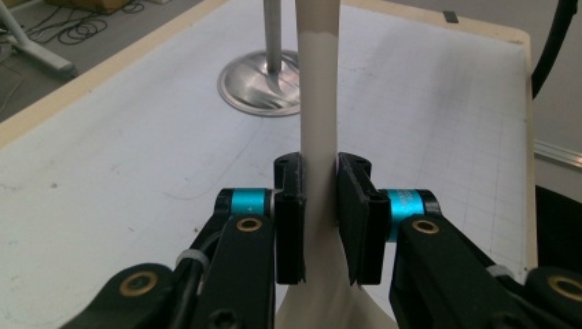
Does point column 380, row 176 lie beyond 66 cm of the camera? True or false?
False

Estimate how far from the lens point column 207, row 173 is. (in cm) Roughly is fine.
30

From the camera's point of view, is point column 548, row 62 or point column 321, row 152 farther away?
point column 548, row 62

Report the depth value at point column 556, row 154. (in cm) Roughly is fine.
115

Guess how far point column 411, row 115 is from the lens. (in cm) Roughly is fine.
36

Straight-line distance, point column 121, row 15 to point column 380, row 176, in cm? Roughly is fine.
213

